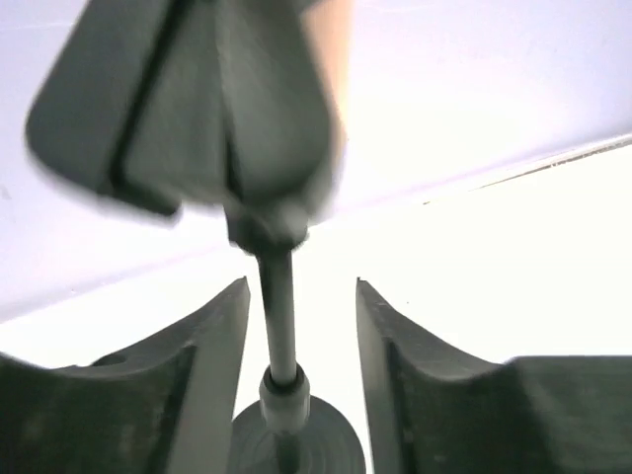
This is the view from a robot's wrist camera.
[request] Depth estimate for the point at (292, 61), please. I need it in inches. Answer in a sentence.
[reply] The z-distance from the camera to the point at (292, 61) is 2.7 in.
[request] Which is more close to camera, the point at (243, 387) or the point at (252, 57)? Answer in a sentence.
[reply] Weighing the point at (243, 387) against the point at (252, 57) for camera distance, the nearer is the point at (252, 57).
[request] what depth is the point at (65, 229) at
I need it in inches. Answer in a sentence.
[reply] The point at (65, 229) is at a depth of 13.3 in.
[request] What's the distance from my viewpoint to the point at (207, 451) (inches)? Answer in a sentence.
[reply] The distance between the camera and the point at (207, 451) comes out to 3.3 in.
